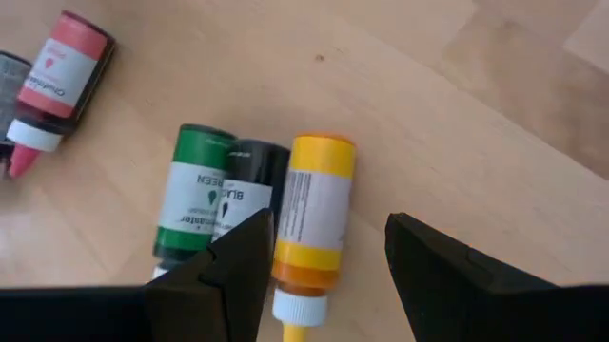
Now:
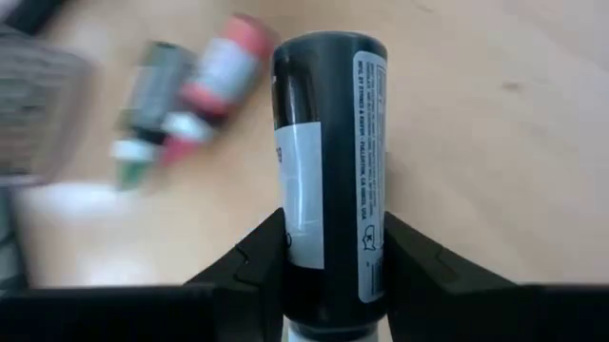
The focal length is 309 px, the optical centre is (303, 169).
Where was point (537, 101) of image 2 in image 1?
[338, 67]
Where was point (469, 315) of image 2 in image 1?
on the gripper
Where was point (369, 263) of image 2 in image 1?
moved
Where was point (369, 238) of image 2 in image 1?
moved
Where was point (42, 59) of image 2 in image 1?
out of view
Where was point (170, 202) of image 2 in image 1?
[27, 219]
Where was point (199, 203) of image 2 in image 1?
[58, 213]
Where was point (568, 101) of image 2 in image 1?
[359, 65]
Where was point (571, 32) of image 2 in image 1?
[355, 8]
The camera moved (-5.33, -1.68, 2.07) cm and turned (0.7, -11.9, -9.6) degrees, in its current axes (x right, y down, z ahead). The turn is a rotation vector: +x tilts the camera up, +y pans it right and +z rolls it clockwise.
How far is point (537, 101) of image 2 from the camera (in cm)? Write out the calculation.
Same point in image 1: (338, 67)
Lens distortion: small
With the camera's turn undone = (338, 67) rotated by (-0.7, 11.9, 9.6) degrees = (422, 79)
Shift in x = 422 − 537 = -115 px
Pixels from centre = 422 − 303 = 119 px
Depth = (focal length × move right − pixels from centre × move ahead) / shift = (309 × (-5.33) − 119 × 2.07) / (-115) = (-1646.97 − 246.33) / (-115) = -1893.3 / (-115) = 16.5 cm
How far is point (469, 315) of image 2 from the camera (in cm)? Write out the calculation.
Same point in image 1: it moves with the camera, so can't triangulate
Estimated depth ≈ 5.1 cm
